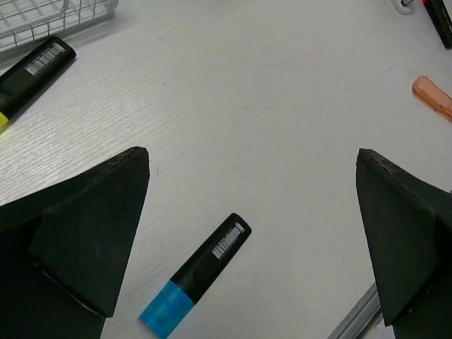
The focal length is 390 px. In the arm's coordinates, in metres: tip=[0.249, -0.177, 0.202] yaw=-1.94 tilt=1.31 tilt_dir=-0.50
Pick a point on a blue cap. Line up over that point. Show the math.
Blue cap: pixel (170, 306)
Going straight down, the gripper lands at: (153, 217)
Gap right in the image: about 0.016 m
Gap up in the image: about -0.064 m
Image right, in the arm's axes = (cos(yaw), sin(yaw)) = (cos(-1.94), sin(-1.94)) = (-0.361, -0.933)
Image up, in the arm's axes = (-sin(yaw), cos(yaw)) = (0.933, -0.361)
Move = gap right * image right + gap up * image up = 0.016 * (-0.361, -0.933) + (-0.064) * (0.933, -0.361) = (-0.065, 0.008) m
Target = tip + move = (0.249, -0.177) + (-0.065, 0.008) = (0.184, -0.169) m
Distance to move = sqrt((-0.065)^2 + 0.008^2) = 0.065 m
Lined up before the move (within 0.02 m)? 0.065 >= 0.02, so no
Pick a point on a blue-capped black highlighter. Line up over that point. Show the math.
Blue-capped black highlighter: pixel (193, 279)
Going straight down, the gripper lands at: (153, 217)
Gap right in the image: about 0.032 m
Gap up in the image: about -0.046 m
Image right, in the arm's axes = (cos(yaw), sin(yaw)) = (cos(-1.94), sin(-1.94)) = (-0.361, -0.933)
Image up, in the arm's axes = (-sin(yaw), cos(yaw)) = (0.933, -0.361)
Move = gap right * image right + gap up * image up = 0.032 * (-0.361, -0.933) + (-0.046) * (0.933, -0.361) = (-0.054, -0.013) m
Target = tip + move = (0.249, -0.177) + (-0.054, -0.013) = (0.195, -0.190) m
Distance to move = sqrt((-0.054)^2 + (-0.013)^2) = 0.056 m
Lined up before the move (within 0.02 m)? 0.056 >= 0.02, so no
